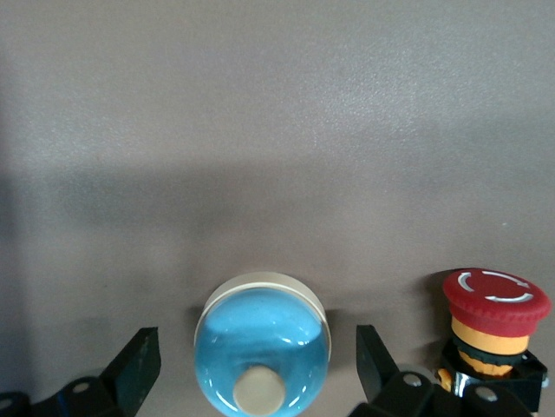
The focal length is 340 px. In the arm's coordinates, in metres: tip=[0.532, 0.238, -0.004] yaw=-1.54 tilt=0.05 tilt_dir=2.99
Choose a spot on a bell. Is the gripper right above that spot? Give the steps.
Bell: at (262, 352)
Where the gripper would land: (257, 332)
Gap right in the image ≈ 0.004 m
Gap up in the image ≈ 0.009 m (measured in the arm's xy plane; from this camera angle, the point appears below the landing spot)
Image right, in the arm's axes = (cos(yaw), sin(yaw)) = (cos(-1.54), sin(-1.54)) = (0.031, -1.000)
Image up, in the arm's axes = (-sin(yaw), cos(yaw)) = (1.000, 0.031)
Move = gap right × image right + gap up × image up = 0.004 × (0.031, -1.000) + 0.009 × (1.000, 0.031) = (0.009, -0.004) m
Target = tip + move = (0.532, 0.238) + (0.009, -0.004) = (0.541, 0.234) m
Length of the move = √(0.009² + (-0.004)²) = 0.010 m
Lined up (within 0.02 m)? 0.010 < 0.02, so yes
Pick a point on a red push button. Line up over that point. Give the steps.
Red push button: at (494, 317)
Where the gripper would land: (257, 332)
Gap right in the image ≈ 0.095 m
Gap up in the image ≈ 0.022 m
Image right, in the arm's axes = (cos(yaw), sin(yaw)) = (cos(-1.54), sin(-1.54)) = (0.031, -1.000)
Image up, in the arm's axes = (-sin(yaw), cos(yaw)) = (1.000, 0.031)
Move = gap right × image right + gap up × image up = 0.095 × (0.031, -1.000) + 0.022 × (1.000, 0.031) = (0.025, -0.094) m
Target = tip + move = (0.532, 0.238) + (0.025, -0.094) = (0.557, 0.144) m
Length of the move = √(0.025² + (-0.094)²) = 0.097 m
Lined up before the move (within 0.02 m)? 0.097 ≥ 0.02, so no
